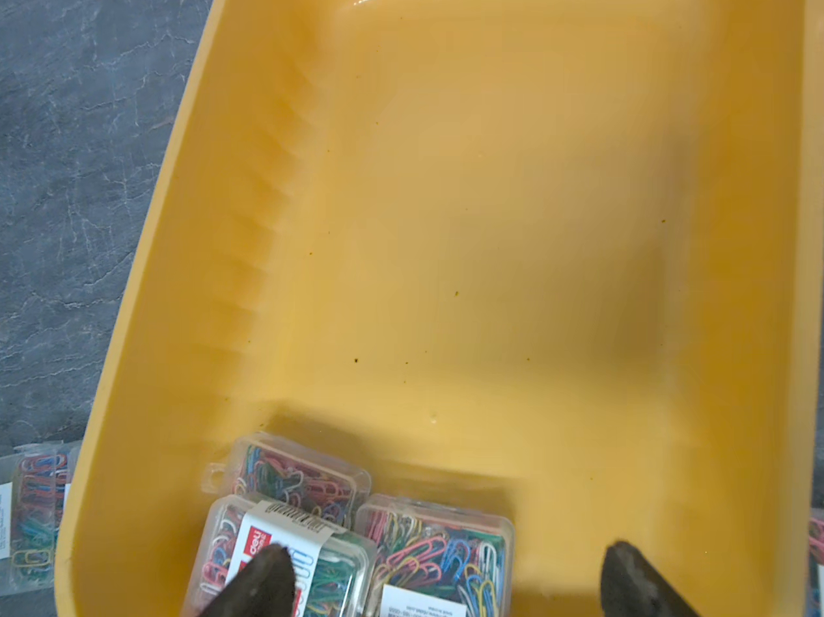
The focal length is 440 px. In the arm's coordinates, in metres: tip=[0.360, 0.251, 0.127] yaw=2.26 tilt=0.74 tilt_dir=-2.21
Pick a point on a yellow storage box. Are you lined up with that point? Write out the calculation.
Yellow storage box: at (511, 231)
Where the gripper would land if it went straight down: (500, 496)
Offset right in the image ≈ 0.010 m
Offset up in the image ≈ 0.120 m
Image right, in the arm's axes = (cos(yaw), sin(yaw)) = (cos(2.26), sin(2.26)) = (-0.636, 0.772)
Image up, in the arm's axes = (-sin(yaw), cos(yaw)) = (-0.772, -0.636)
Move = offset right × image right + offset up × image up = 0.010 × (-0.636, 0.772) + 0.120 × (-0.772, -0.636) = (-0.099, -0.069) m
Goal = tip + move = (0.360, 0.251) + (-0.099, -0.069) = (0.261, 0.182) m
Distance to move = √((-0.099)² + (-0.069)²) = 0.121 m
Lined up (within 0.02 m)? 0.121 ≥ 0.02, so no
